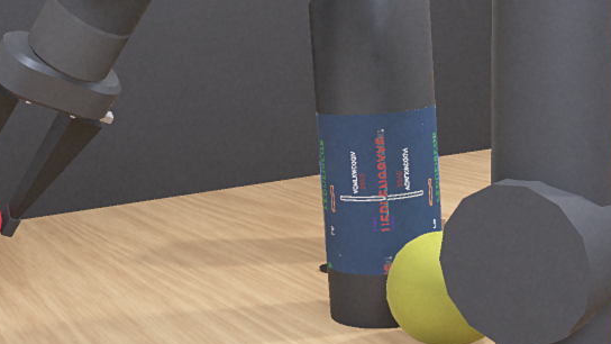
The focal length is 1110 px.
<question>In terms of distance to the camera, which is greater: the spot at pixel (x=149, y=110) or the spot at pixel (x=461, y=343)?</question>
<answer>the spot at pixel (x=149, y=110)</answer>
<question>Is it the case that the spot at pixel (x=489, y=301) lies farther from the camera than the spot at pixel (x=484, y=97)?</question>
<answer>no</answer>
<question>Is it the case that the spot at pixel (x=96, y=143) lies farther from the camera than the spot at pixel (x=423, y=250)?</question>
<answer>yes</answer>
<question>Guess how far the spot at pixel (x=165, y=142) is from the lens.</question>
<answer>around 1.39 metres</answer>
